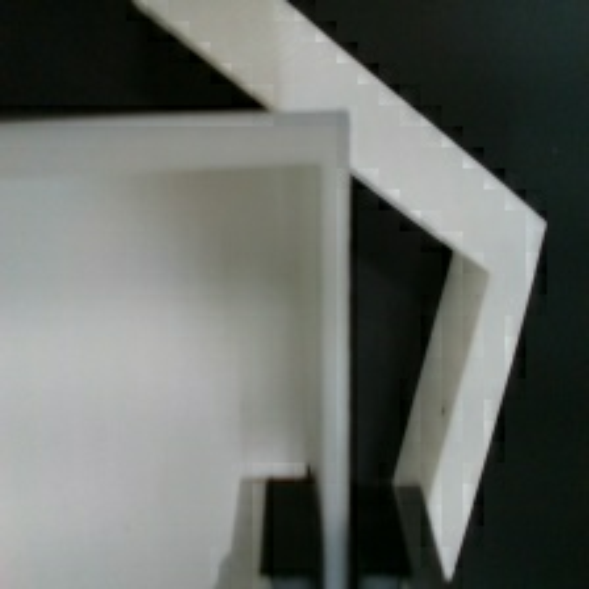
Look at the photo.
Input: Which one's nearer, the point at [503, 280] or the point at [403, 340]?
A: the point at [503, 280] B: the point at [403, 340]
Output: A: the point at [503, 280]
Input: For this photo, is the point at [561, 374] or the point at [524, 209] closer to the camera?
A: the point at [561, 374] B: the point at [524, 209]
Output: B: the point at [524, 209]
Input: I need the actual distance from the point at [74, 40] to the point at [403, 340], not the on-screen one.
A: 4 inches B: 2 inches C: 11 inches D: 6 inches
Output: D: 6 inches
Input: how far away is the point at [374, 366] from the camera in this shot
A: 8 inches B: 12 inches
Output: A: 8 inches
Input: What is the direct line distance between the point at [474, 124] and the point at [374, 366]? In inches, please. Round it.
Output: 3 inches
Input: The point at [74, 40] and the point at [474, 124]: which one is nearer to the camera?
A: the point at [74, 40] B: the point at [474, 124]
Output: A: the point at [74, 40]
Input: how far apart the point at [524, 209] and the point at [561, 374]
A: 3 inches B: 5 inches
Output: A: 3 inches
